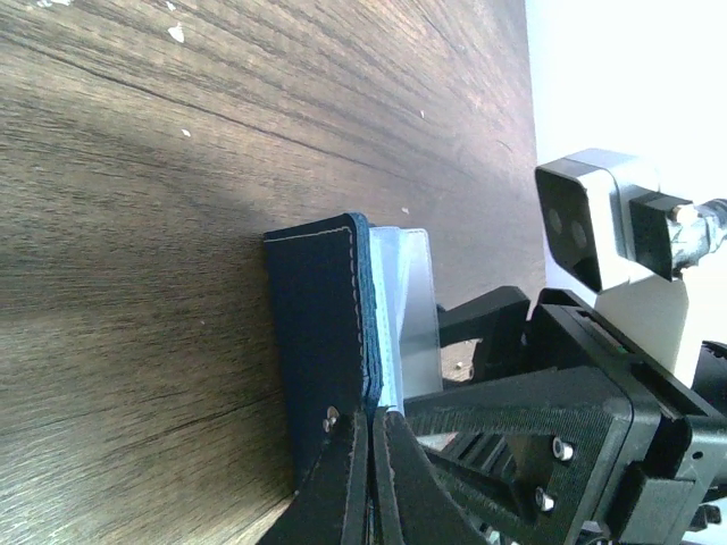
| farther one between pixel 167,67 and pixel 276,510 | pixel 276,510 |
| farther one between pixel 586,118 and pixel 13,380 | pixel 586,118 |
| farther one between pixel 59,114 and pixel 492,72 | pixel 492,72 |
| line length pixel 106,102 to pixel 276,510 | 142 millimeters |
